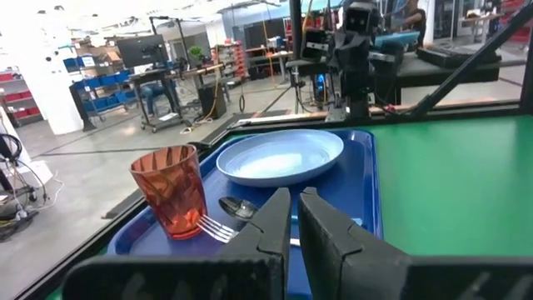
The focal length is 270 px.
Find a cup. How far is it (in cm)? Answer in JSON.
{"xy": [165, 171], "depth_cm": 33.6}
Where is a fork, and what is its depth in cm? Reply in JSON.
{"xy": [221, 232], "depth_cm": 37.6}
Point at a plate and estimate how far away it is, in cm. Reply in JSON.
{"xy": [275, 159], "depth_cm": 57.5}
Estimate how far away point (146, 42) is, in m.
4.07
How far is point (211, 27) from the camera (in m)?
5.30
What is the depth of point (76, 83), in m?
4.83
